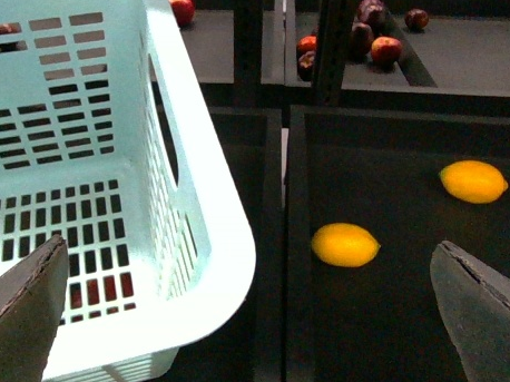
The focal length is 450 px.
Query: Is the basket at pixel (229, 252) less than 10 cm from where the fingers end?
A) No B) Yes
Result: B
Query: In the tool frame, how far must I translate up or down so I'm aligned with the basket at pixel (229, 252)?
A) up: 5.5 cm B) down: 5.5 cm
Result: B
